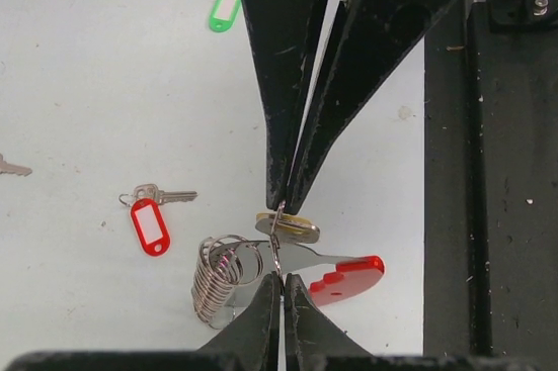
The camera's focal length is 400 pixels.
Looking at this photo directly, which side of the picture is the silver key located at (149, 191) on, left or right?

left

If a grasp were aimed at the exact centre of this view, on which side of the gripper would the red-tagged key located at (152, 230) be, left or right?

left

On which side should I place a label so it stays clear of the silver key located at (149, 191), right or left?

right

